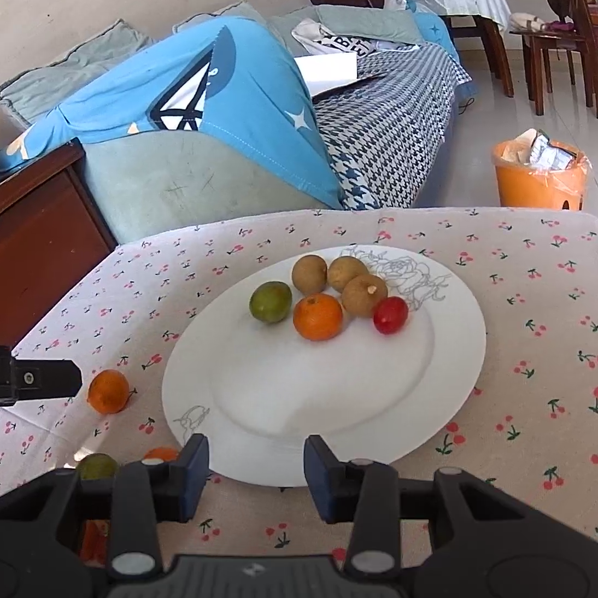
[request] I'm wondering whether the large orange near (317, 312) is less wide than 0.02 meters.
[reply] No.
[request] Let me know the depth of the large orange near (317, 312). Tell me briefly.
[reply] That's 0.246 meters.
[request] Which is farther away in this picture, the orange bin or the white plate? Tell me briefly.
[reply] That's the orange bin.
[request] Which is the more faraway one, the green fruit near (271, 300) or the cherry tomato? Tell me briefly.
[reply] The green fruit is deeper.
